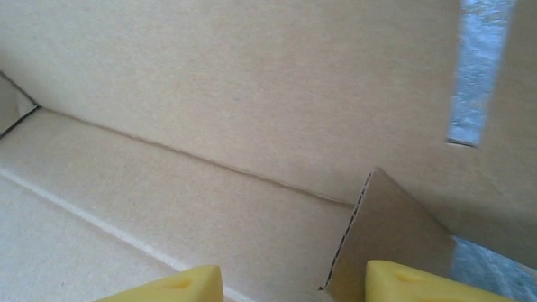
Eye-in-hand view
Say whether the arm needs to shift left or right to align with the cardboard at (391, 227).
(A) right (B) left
A

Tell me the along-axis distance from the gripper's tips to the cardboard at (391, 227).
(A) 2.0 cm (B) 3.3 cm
A

